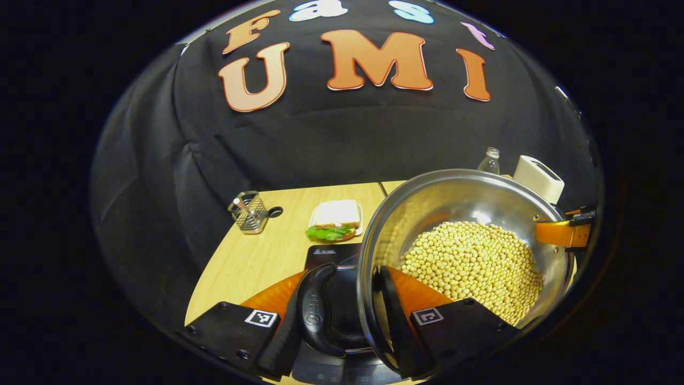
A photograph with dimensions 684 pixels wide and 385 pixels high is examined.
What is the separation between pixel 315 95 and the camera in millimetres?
449

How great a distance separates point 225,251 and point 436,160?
81.1cm

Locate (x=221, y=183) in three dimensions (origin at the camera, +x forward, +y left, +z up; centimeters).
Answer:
(61.2, 52.4, 4.9)

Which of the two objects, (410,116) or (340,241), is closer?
(340,241)

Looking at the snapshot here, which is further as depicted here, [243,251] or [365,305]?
[243,251]

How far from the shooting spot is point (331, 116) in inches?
19.49

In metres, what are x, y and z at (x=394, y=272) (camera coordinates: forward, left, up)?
(0.118, -0.042, -0.071)

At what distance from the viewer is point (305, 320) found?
6.8 centimetres

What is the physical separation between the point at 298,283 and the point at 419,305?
82mm

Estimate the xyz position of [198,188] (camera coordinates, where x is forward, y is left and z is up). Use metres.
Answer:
(0.522, 0.591, 0.023)

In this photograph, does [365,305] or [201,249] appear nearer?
[365,305]

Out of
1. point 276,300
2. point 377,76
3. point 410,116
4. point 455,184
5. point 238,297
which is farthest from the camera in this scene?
point 410,116

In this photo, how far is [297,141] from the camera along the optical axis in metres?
0.56

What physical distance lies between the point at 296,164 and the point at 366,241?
1.817 feet

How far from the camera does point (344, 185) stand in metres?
0.64

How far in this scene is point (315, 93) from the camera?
0.44 meters

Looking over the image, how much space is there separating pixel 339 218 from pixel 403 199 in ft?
0.89

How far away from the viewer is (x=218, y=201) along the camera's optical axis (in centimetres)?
61.9

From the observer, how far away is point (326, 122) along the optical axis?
1.664 ft

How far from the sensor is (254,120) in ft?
1.65

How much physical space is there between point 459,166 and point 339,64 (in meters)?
0.63

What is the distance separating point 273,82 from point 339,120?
0.28 m

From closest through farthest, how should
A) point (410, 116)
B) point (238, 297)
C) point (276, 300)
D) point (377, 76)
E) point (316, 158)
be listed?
point (276, 300) < point (238, 297) < point (377, 76) < point (410, 116) < point (316, 158)
